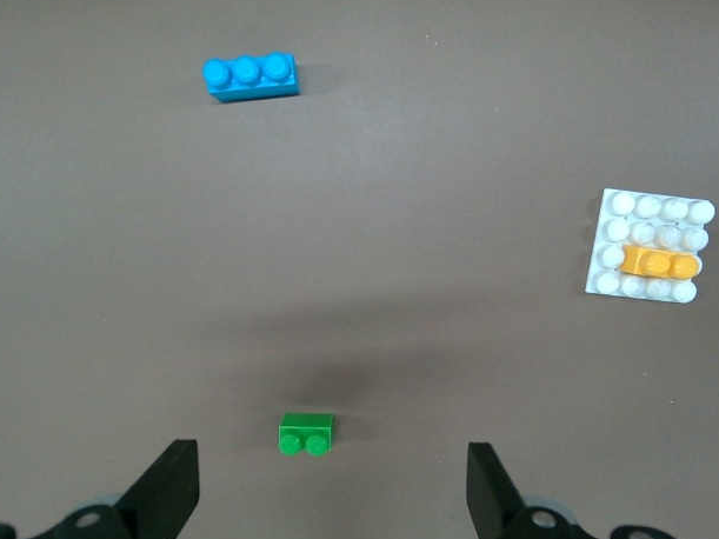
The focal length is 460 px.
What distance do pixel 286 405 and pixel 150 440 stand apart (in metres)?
0.186

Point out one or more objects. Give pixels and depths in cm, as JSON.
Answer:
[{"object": "block", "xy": [658, 265], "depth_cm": 50.2}]

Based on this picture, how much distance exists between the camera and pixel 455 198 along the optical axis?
0.543 meters

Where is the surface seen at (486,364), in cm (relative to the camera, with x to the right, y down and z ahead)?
(16.0, 12.0, 57.1)

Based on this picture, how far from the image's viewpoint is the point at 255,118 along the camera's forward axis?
0.531 m

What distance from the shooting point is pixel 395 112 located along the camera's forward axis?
52.9 cm

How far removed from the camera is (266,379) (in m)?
0.575

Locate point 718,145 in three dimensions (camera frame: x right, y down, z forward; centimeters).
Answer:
(42.5, -14.7, 53.5)

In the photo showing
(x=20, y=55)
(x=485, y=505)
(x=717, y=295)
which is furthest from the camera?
(x=717, y=295)

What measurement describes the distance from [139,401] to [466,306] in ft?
1.418

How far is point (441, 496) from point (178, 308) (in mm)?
419

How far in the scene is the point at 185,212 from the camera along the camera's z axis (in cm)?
54.6

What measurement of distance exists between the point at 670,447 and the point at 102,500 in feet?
2.471

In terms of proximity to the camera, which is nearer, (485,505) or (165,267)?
(485,505)

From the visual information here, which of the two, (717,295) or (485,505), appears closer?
(485,505)

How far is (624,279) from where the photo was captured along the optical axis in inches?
21.44

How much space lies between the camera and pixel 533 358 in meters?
0.570

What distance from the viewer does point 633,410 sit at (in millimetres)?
579
